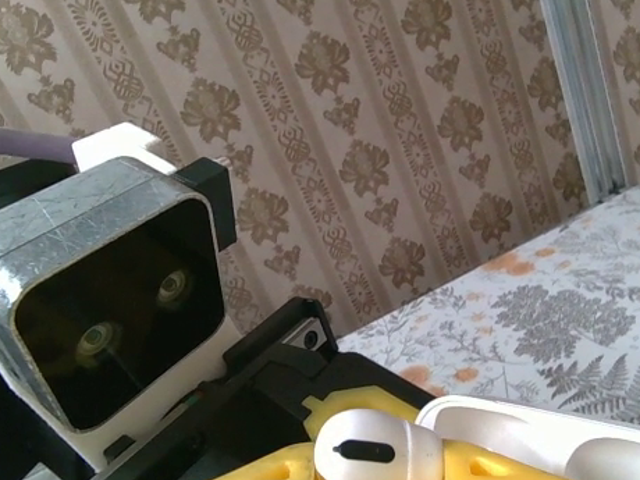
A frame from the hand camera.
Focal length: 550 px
(1) Check whether the distance from the camera to pixel (x=16, y=241) exceeds 21 centimetres.
Options: Yes | No
Solution: No
(2) How far from pixel (x=163, y=46) is pixel (x=16, y=241)?
Options: 56.9 centimetres | 33.0 centimetres
Solution: 56.9 centimetres
(3) So how much further back is pixel (x=50, y=36) than pixel (x=88, y=212), then?
Options: 23.6 centimetres | 48.6 centimetres
Solution: 48.6 centimetres
(4) Need depth of pixel (x=245, y=394) from the camera.
Options: 14.3 centimetres | 30.2 centimetres
Solution: 14.3 centimetres
(5) What's the depth to pixel (x=383, y=422)?
Options: 8.1 centimetres | 4.3 centimetres
Solution: 8.1 centimetres
(6) Judge whether pixel (x=163, y=46) lies more than 100 centimetres away from the camera.
Options: No | Yes
Solution: No
(7) How much distance separates the camera from pixel (x=142, y=77)?
Options: 61.4 centimetres | 270.6 centimetres | 165.1 centimetres | 100.7 centimetres
Solution: 61.4 centimetres
(8) I'd like to know the distance between pixel (x=383, y=422) and pixel (x=142, y=77).
Options: 60.5 centimetres | 27.1 centimetres | 40.5 centimetres | 18.2 centimetres
Solution: 60.5 centimetres
